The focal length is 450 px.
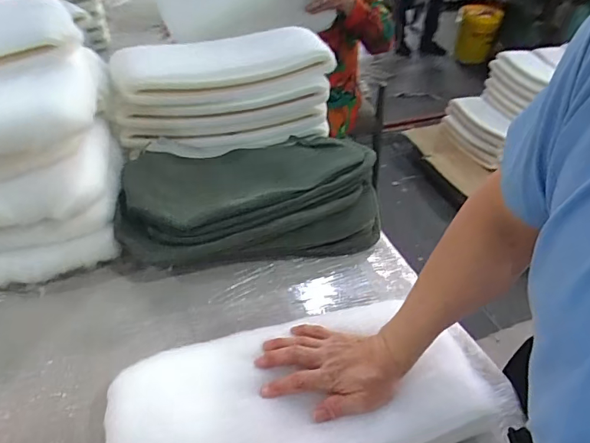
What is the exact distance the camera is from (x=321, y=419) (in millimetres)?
537

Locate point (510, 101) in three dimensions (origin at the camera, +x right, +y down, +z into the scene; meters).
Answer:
(1.102, -0.610, 2.280)

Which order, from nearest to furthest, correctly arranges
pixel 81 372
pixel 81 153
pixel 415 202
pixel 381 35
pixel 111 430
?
pixel 111 430 → pixel 81 372 → pixel 81 153 → pixel 381 35 → pixel 415 202

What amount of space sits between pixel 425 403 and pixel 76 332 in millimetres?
509

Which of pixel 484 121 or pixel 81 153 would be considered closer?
pixel 81 153

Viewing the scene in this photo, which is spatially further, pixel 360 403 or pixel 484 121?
pixel 484 121

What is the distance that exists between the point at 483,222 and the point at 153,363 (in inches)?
17.22

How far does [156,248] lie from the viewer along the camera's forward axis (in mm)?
738

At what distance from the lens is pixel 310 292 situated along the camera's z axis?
76.0cm

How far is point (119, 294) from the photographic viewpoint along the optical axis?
2.428 ft

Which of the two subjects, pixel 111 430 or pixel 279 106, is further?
pixel 279 106

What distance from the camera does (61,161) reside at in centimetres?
69.7

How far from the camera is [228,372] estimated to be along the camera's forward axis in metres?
0.577

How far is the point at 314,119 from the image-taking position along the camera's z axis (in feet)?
3.346

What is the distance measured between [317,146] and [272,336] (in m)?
0.492

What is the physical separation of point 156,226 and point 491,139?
2.027m

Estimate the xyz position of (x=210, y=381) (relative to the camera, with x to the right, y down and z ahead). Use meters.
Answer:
(-0.106, 0.201, 0.561)

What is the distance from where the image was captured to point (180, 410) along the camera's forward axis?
20.63 inches

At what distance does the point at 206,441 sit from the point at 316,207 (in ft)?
1.400

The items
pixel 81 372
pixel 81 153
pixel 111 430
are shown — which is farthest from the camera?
pixel 81 153

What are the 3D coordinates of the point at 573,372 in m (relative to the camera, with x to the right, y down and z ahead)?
(0.190, 0.103, 0.305)

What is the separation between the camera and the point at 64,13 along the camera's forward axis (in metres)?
0.883

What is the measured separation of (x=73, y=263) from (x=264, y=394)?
40.5 centimetres
